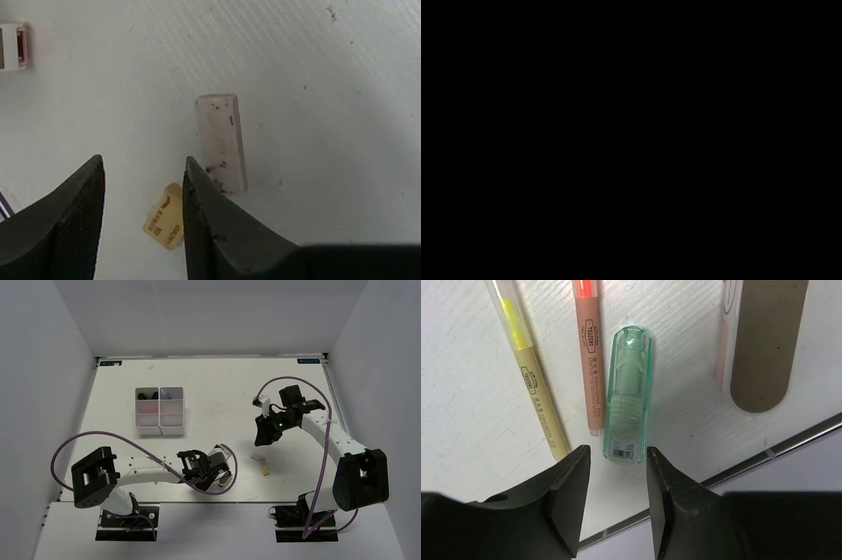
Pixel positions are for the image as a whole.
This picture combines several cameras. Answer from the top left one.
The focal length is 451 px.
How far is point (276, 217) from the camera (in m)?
0.242
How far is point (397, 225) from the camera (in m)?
0.217
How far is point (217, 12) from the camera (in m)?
0.228
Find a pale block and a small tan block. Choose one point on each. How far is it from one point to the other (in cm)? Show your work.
Pale block: pixel (222, 141), depth ≈ 23.3 cm
Small tan block: pixel (164, 215), depth ≈ 25.6 cm
Offset in the image plane ≈ 5.2 cm
Depth offset = 25.6 - 23.3 = 2.3 cm
Straight-line distance = sqrt(offset in the image plane^2 + depth offset^2) = sqrt(5.2^2 + 2.3^2) = 5.7 cm
